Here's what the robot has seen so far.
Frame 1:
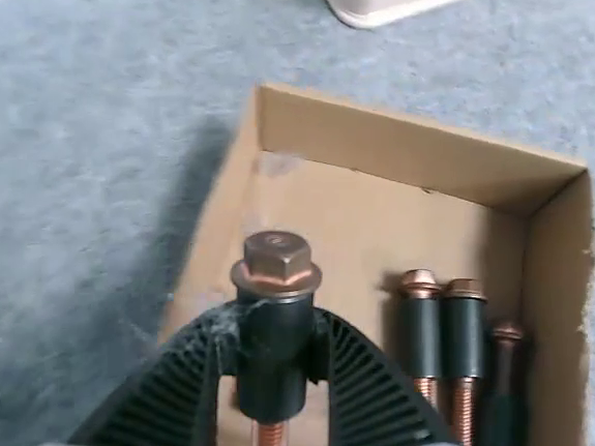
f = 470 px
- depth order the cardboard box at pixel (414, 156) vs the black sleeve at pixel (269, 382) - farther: cardboard box
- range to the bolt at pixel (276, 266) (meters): 0.108
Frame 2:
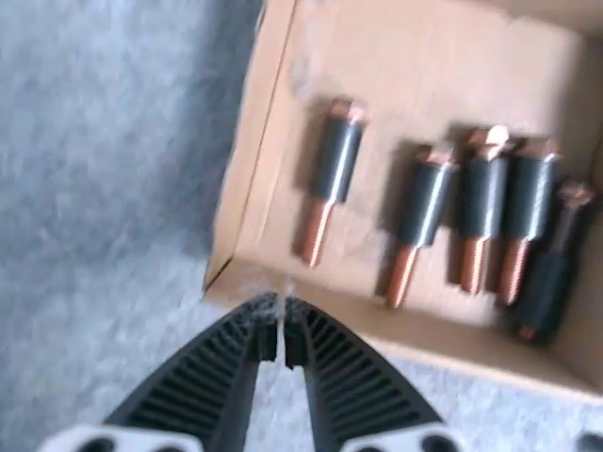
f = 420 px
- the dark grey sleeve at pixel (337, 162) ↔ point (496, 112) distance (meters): 0.079
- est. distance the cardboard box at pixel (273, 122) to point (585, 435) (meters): 0.212
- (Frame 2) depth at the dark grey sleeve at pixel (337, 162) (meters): 0.180
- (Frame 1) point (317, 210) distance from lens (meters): 0.254
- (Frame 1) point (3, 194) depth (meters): 0.250
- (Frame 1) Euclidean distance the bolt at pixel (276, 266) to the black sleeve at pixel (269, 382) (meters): 0.029
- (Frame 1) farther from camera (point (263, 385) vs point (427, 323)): point (427, 323)
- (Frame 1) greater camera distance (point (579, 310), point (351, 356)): point (579, 310)
